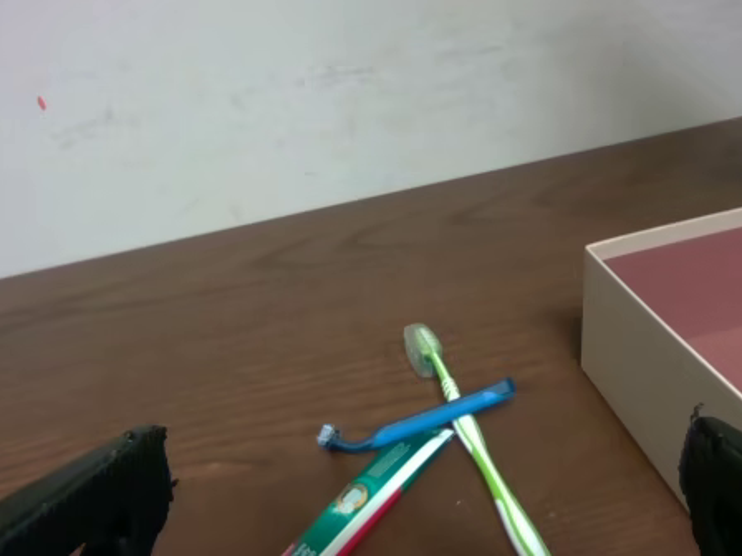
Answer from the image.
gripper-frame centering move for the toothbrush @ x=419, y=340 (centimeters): right by 0.3, then down by 13.9
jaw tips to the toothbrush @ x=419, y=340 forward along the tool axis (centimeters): 23.6
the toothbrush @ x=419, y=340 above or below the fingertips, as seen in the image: above
